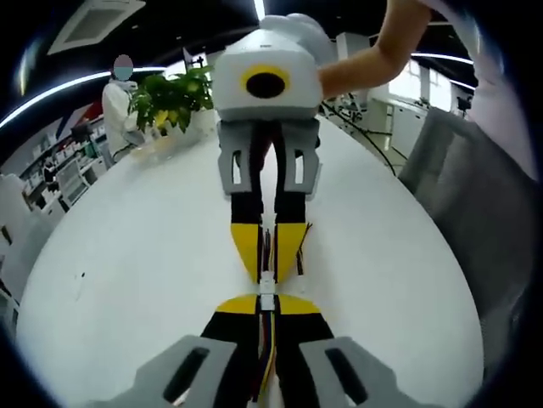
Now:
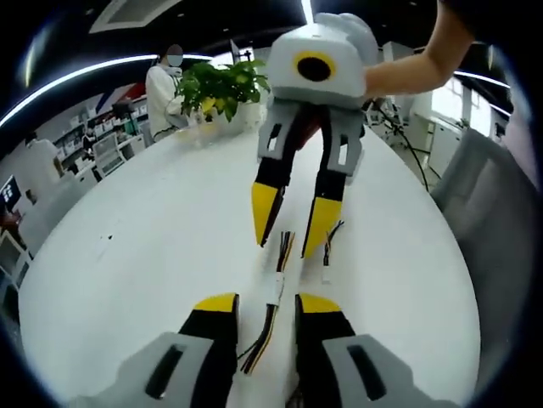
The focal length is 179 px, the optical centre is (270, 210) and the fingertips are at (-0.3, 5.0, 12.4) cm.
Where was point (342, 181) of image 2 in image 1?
[302, 199]
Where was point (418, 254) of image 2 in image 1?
[395, 243]
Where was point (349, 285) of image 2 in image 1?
[327, 288]
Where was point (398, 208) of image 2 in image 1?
[366, 199]
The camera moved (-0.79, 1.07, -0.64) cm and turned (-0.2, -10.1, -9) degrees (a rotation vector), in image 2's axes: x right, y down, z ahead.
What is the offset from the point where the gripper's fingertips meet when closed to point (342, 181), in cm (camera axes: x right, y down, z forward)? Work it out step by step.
In image 1: (302, 199)
Lens distortion: too large to triangulate
Depth by eye: about 13.0 cm
Right of the camera: about 5.6 cm
Down from the camera: about -2.3 cm
Offset = (right, down, depth) - fingertips = (5.6, -2.3, 13.0) - (-0.3, 5.0, 12.4) = (5.9, -7.3, 0.6) cm
Would the fingertips close on that exact spot? no
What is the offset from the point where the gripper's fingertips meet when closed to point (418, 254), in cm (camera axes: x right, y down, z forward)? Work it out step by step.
In image 1: (395, 243)
Lens distortion: too large to triangulate
Depth by eye: about 15.8 cm
Right of the camera: about 18.2 cm
Down from the camera: about 5.4 cm
Offset = (right, down, depth) - fingertips = (18.2, 5.4, 15.8) - (-0.3, 5.0, 12.4) = (18.5, 0.4, 3.4) cm
Would the fingertips close on that exact spot? no
